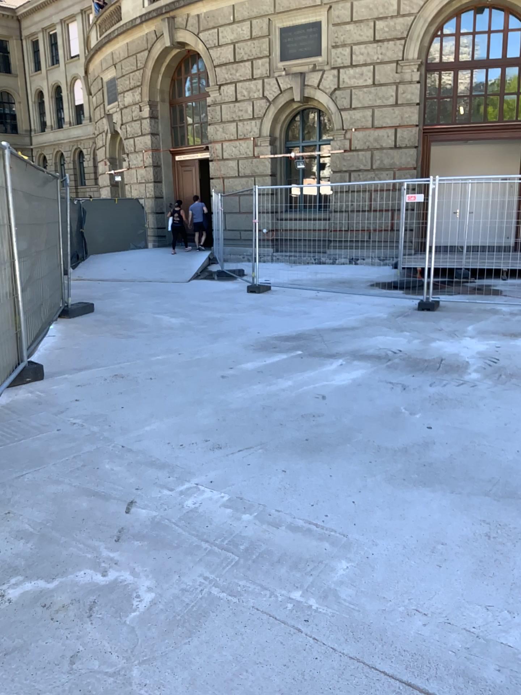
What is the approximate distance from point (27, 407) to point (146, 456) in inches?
56.5

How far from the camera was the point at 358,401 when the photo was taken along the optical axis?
447cm

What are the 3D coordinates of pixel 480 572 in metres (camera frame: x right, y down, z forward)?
(0.87, 0.90, 2.30)

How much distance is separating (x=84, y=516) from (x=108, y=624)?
2.64 feet

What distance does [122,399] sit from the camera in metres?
4.54

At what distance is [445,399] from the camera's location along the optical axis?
4.47m

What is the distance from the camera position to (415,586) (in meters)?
2.21

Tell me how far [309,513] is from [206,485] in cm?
60

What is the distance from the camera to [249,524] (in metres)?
2.67

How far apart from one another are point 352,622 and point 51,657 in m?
1.00

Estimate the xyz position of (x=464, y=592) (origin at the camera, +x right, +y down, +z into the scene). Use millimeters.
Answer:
(761, 926, 2188)

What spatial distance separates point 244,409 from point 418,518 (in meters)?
1.85

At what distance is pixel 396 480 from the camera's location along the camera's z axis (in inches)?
122

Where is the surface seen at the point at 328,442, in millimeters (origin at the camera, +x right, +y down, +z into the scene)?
(422, 613, 3674)

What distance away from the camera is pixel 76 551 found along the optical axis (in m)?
2.46

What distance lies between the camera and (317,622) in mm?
2016

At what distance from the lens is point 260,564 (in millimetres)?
2350

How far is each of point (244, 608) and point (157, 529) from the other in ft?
2.24
